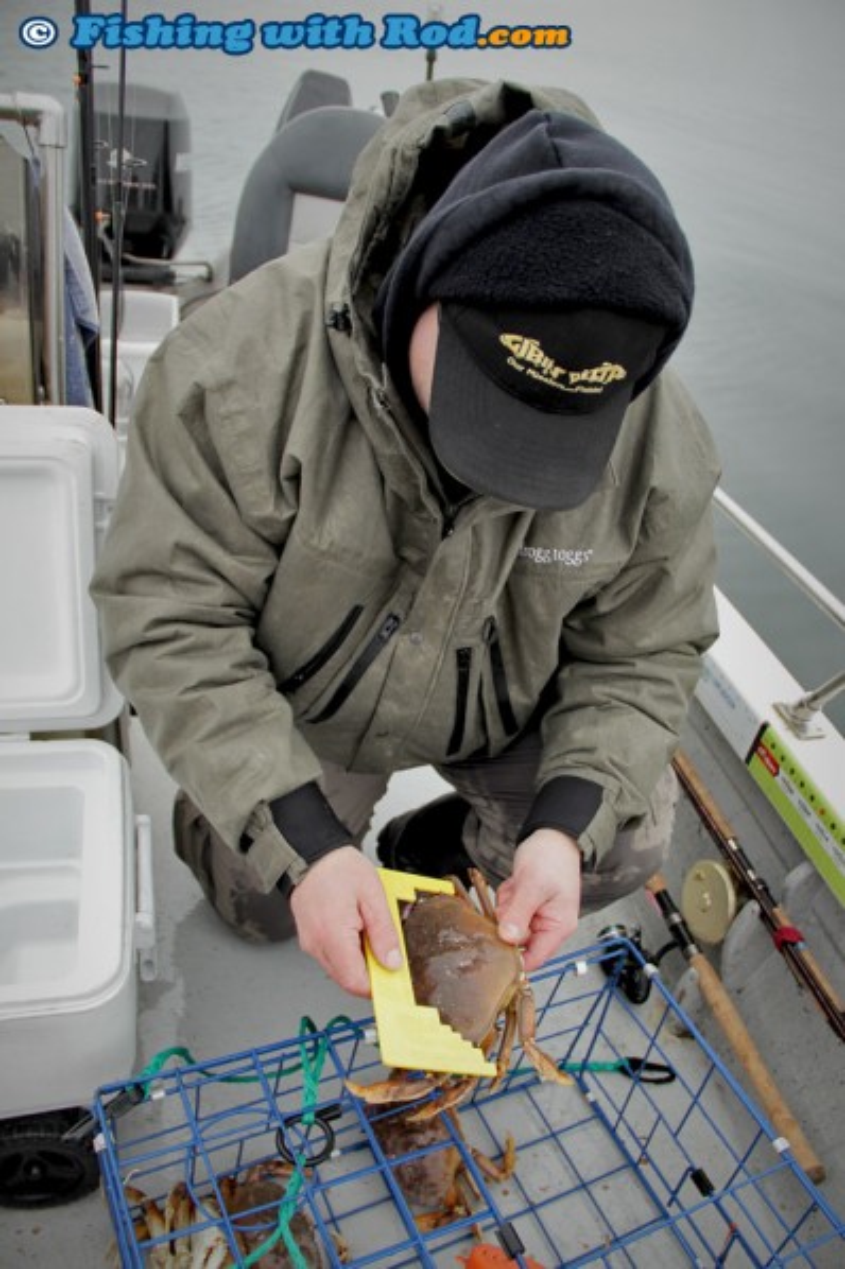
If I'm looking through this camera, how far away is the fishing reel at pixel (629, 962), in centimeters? Approximately 145.7 centimeters.
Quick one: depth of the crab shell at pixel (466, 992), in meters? Approximately 1.056 meters.
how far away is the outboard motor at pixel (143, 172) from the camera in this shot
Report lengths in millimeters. Maybe 3018 millimeters.
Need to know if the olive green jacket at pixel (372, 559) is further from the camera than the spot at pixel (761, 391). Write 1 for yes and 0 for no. 0
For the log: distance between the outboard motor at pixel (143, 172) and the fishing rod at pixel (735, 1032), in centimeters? Estimated: 256.1 centimeters.
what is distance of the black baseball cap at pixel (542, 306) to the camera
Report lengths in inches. 34.1 inches or so.
